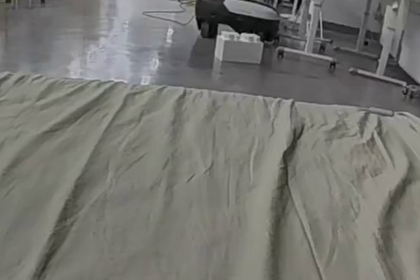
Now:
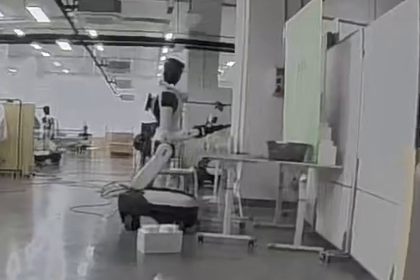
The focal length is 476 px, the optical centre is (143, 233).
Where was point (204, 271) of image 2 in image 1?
[283, 85]
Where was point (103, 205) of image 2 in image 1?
[177, 12]
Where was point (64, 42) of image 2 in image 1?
out of view
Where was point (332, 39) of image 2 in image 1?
out of view
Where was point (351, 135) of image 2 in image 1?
out of view
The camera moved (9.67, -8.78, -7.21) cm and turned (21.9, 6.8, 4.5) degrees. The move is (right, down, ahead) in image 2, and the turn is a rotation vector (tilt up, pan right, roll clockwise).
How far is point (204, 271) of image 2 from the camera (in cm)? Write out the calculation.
Match in image 1: (283, 85)
Lens distortion: too large to triangulate
Estimated depth ≈ 315.9 cm
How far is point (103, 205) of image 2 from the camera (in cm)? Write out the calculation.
Match in image 1: (177, 12)
Lens distortion: too large to triangulate
Estimated depth ≈ 521.5 cm
